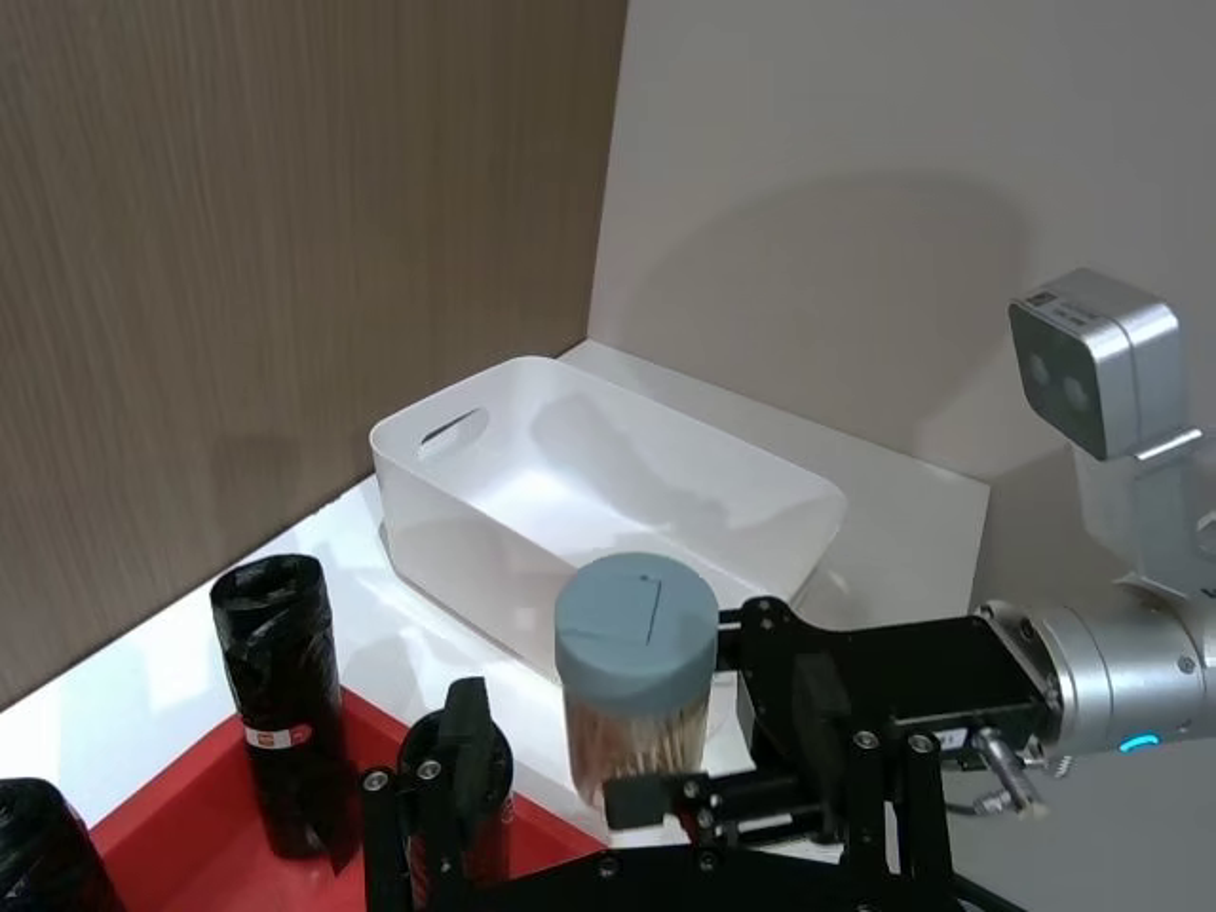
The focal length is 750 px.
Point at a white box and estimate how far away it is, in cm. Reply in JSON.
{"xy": [534, 470], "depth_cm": 66.9}
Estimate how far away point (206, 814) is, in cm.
35.7
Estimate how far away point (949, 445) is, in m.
0.749
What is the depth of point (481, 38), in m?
0.572
